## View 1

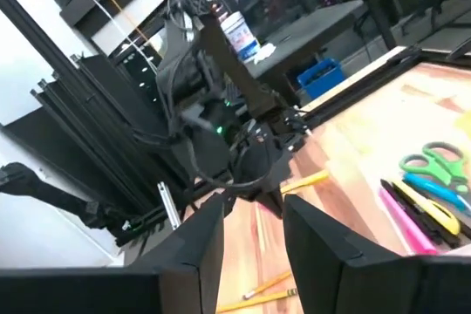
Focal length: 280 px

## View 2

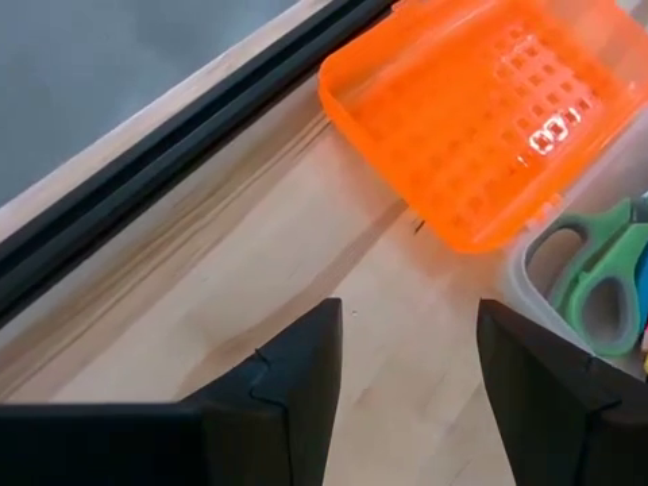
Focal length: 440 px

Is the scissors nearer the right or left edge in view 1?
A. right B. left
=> A
